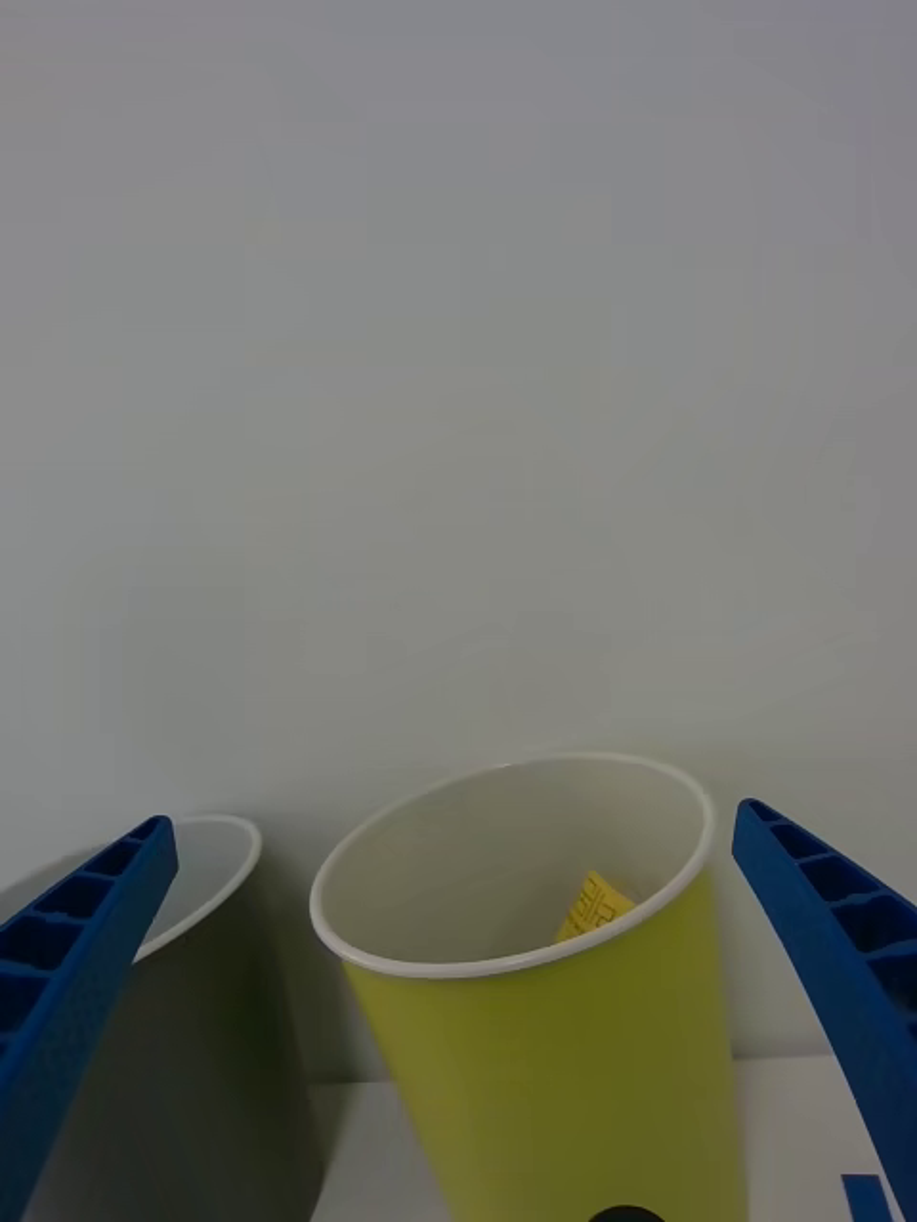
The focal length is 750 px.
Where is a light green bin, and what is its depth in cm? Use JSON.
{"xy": [556, 1070], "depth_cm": 30.3}
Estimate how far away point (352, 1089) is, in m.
0.558
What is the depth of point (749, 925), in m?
0.474
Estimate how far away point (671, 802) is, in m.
0.401
